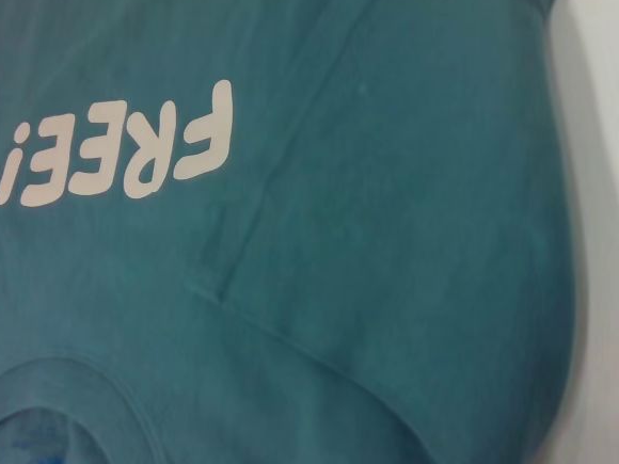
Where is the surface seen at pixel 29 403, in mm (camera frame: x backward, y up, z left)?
(-321, -84, 136)

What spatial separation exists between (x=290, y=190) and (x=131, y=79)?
13.7 centimetres

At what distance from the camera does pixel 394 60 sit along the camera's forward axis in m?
0.261

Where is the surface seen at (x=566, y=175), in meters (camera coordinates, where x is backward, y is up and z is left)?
(-0.214, 0.019, -0.085)

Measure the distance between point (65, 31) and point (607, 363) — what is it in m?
0.358

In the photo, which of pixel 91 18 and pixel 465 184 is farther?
pixel 91 18

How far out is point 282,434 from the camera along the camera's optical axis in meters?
0.238

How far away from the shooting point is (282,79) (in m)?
0.293

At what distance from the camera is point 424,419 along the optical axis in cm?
21.2

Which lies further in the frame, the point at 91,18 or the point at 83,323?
the point at 91,18

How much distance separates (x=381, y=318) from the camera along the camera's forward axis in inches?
9.10

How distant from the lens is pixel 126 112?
0.348 m

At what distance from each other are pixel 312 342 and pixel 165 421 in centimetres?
7.5

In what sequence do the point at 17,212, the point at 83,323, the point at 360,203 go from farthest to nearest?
the point at 17,212
the point at 83,323
the point at 360,203

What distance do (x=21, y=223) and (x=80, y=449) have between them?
0.142 m

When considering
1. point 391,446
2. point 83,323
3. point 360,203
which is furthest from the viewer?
point 83,323

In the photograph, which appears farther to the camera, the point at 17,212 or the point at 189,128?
the point at 17,212

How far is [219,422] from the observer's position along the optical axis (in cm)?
25.5

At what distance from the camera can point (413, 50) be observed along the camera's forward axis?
25.7 centimetres

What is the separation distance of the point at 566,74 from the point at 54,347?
0.261 m

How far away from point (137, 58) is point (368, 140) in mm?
165

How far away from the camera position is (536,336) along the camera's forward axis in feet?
0.661

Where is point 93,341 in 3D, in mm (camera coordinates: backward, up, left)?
(-310, -52, 102)
